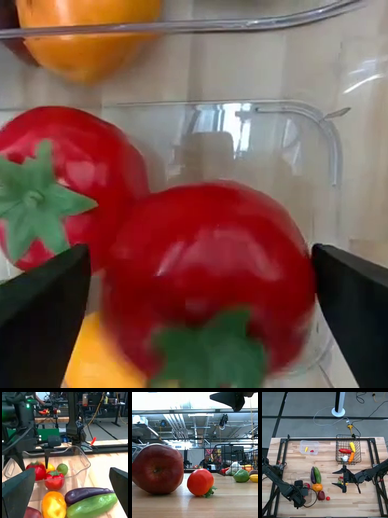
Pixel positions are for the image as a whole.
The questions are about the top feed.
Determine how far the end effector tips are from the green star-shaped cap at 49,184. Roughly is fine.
About 6 centimetres.
